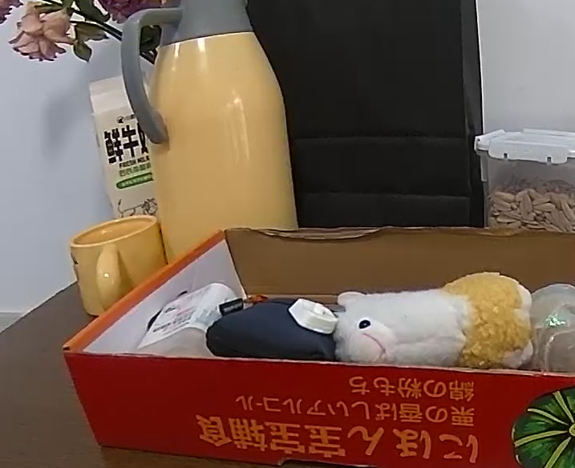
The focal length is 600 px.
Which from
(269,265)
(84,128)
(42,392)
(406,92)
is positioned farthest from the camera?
(84,128)

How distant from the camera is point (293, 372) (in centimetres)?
28.5

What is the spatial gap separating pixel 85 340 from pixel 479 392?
240 millimetres

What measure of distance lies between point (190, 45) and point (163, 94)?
2.04 inches

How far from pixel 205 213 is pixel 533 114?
0.389 m

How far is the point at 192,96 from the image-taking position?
1.785ft

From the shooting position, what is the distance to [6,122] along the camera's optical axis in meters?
1.010

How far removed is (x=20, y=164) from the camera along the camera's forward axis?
1.024m

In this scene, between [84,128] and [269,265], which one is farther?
[84,128]

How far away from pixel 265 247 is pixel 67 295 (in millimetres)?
293

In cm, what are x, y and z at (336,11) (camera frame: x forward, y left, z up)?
(61.9, -4.2, 24.5)

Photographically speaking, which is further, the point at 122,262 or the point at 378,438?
the point at 122,262

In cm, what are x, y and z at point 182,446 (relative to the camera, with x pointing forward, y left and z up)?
(33.3, 6.5, -12.1)

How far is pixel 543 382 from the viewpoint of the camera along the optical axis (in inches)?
9.47

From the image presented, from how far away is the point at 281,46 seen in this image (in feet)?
2.163

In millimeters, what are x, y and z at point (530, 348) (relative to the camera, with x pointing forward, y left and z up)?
(325, -142, -64)

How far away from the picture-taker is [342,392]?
0.918 ft

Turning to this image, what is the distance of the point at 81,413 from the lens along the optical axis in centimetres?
41.1

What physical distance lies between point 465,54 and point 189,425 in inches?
17.34

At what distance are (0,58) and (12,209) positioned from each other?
0.943ft

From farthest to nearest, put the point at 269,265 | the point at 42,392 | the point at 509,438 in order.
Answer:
the point at 269,265 → the point at 42,392 → the point at 509,438

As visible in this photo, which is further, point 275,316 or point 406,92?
point 406,92

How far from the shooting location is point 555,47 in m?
0.623
